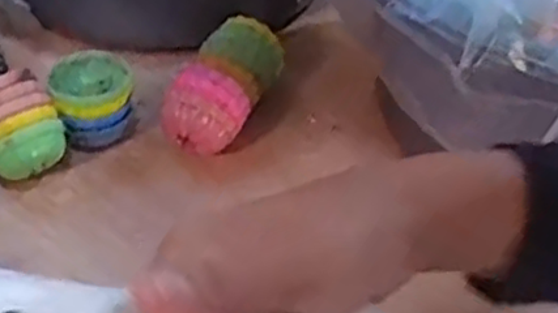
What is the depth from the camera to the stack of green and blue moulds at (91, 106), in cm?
63.1
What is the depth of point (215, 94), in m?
0.607
